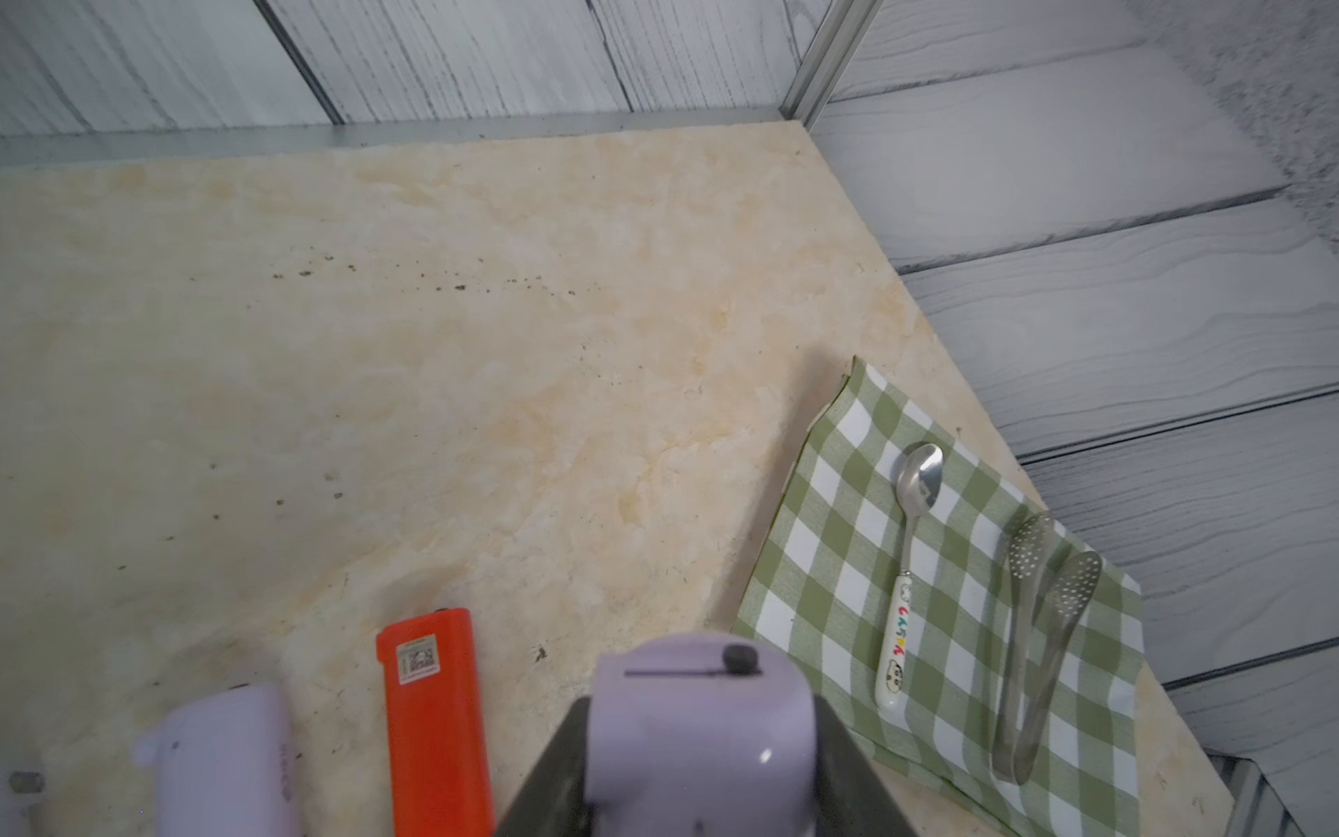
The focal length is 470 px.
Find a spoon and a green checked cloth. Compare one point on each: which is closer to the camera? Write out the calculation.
Spoon: at (918, 480), depth: about 33.0 cm
Green checked cloth: at (816, 597), depth: about 28.7 cm
Depths: 28.7 < 33.0
Closer to the camera: green checked cloth
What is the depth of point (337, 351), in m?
0.25
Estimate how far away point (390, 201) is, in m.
0.29
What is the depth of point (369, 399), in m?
0.25
